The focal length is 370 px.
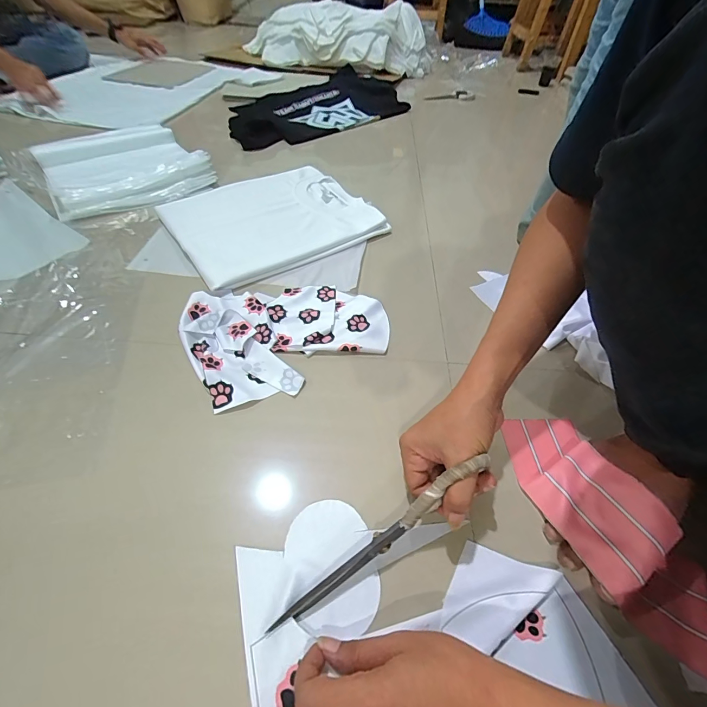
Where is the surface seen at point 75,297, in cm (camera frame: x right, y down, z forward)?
(-42.6, -8.5, 56.1)

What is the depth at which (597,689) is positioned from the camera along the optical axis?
0.300m

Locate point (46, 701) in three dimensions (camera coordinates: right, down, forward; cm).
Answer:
(-28.9, 32.8, 34.5)

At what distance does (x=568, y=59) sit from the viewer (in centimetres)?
150.1

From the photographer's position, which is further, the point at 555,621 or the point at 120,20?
the point at 120,20

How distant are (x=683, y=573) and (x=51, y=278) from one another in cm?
90.2

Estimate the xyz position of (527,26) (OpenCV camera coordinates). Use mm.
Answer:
(812, -1525, 1707)

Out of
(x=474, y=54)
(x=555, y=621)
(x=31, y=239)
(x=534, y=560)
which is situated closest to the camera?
(x=555, y=621)

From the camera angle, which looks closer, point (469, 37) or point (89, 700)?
point (89, 700)

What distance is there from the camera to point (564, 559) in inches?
14.18

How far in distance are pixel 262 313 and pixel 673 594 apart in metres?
0.569

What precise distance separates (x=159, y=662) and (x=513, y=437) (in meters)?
0.476

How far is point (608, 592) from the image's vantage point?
33.4 centimetres

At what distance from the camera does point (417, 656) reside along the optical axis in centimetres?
26.4

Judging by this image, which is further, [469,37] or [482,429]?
[469,37]

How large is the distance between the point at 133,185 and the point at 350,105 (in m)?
0.833

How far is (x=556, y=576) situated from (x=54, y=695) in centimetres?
49.1

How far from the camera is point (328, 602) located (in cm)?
33.2

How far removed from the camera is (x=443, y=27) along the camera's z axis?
2.043 metres

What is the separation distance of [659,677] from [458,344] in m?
0.393

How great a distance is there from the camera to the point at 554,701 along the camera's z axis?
0.751 ft

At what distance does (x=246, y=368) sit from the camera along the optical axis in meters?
0.497

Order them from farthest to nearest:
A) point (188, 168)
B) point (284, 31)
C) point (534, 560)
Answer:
point (284, 31)
point (188, 168)
point (534, 560)
